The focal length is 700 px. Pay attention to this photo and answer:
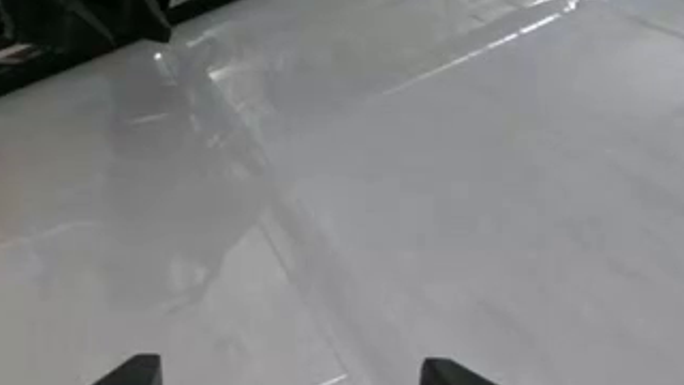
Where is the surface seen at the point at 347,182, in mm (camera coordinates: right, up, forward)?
(1, 5, 393)

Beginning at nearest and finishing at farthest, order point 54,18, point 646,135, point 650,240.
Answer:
point 650,240 → point 646,135 → point 54,18

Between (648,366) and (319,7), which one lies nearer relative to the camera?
(648,366)

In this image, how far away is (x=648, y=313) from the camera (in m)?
0.28

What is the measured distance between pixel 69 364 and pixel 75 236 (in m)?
0.12

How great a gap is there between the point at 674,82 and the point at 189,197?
0.28 metres

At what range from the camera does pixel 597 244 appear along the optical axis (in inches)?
12.26

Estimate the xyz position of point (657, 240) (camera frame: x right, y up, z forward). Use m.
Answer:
(0.128, -0.021, 0.307)

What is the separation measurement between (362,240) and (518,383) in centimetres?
11.4

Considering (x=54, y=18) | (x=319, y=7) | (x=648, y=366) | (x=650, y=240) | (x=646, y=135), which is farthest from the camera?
(x=319, y=7)

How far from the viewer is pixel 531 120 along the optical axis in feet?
1.33

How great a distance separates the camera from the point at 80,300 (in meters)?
0.35

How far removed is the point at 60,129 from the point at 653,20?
43.3 centimetres

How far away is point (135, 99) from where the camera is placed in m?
0.57

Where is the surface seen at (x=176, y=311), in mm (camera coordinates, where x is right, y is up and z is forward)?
(-82, -58, 331)

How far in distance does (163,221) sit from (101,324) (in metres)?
0.09

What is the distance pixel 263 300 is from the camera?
1.066 ft

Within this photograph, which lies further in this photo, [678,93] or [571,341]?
[678,93]

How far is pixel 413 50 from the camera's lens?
516mm

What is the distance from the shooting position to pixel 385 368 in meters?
0.28

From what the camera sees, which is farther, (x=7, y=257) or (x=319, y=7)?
(x=319, y=7)

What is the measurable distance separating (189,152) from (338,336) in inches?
8.59

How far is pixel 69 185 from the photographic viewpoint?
18.57 inches
